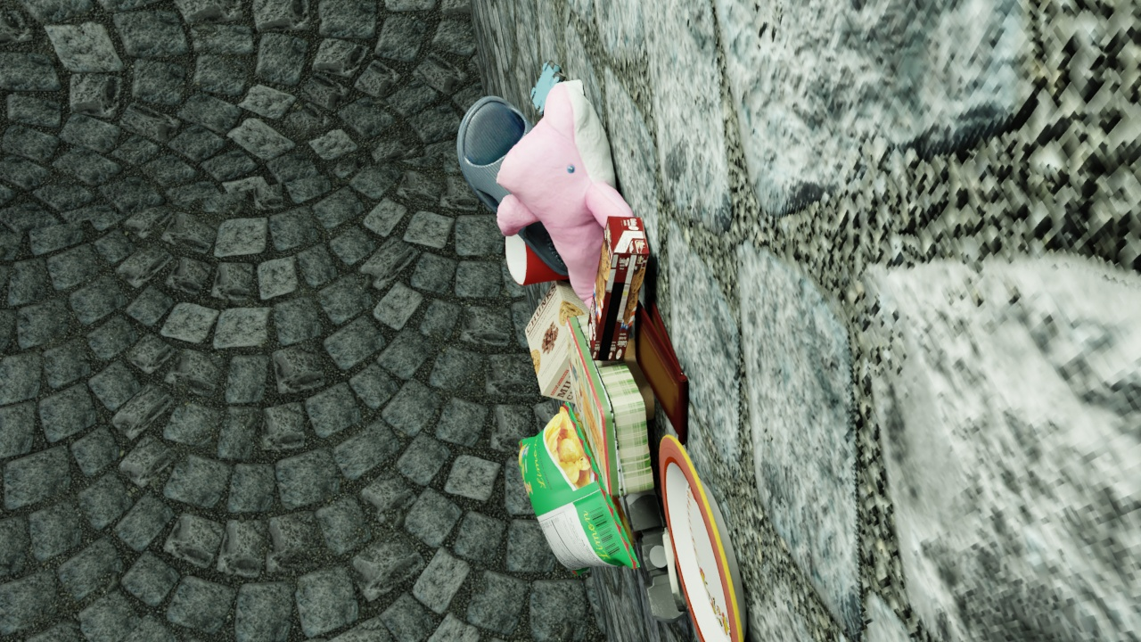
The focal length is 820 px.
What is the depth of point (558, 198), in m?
0.781
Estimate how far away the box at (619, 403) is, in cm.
87.0
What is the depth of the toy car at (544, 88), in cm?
103.8
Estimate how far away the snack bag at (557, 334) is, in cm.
112.8
